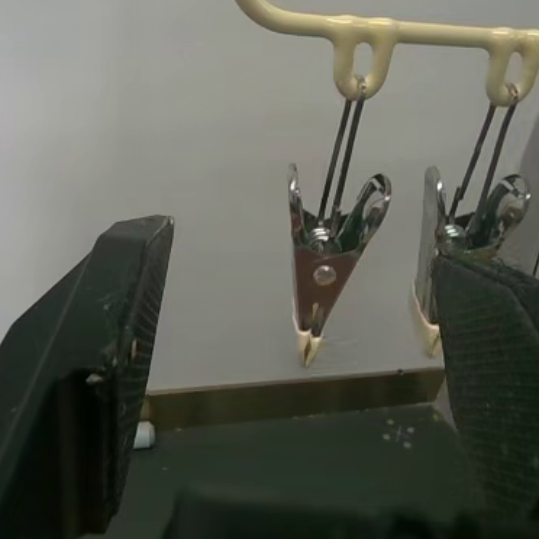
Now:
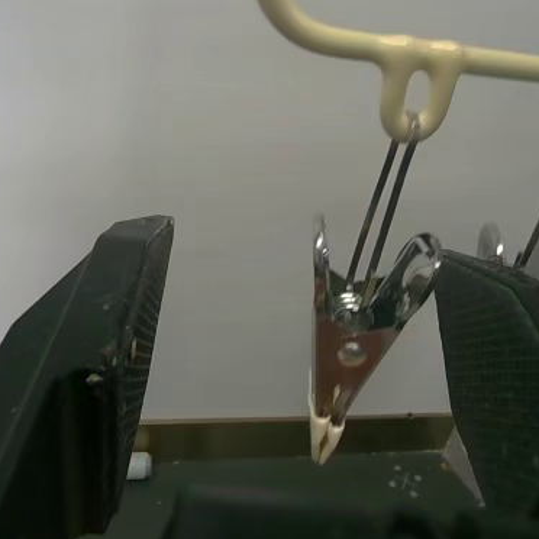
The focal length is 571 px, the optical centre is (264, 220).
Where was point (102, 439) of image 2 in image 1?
on the gripper
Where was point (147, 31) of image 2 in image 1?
[124, 15]
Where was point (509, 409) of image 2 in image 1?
on the gripper
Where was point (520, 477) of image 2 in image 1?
on the gripper
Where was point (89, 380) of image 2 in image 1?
on the gripper
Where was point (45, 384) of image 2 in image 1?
on the gripper
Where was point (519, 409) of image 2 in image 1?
on the gripper
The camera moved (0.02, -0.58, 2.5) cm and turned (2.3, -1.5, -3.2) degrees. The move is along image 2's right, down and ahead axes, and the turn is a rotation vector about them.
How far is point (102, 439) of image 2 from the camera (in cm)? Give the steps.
Same point in image 1: it moves with the camera, so can't triangulate
Estimated depth ≈ 6.7 cm
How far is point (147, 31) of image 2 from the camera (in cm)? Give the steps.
Same point in image 1: (124, 15)
Lens distortion: small
With the camera's turn undone = (124, 15) rotated by (-2.3, 1.5, 3.2) degrees = (152, 35)
Parallax in x = 152 − 147 = 5 px, too small to triangulate
Estimated depth ≈ 53.5 cm
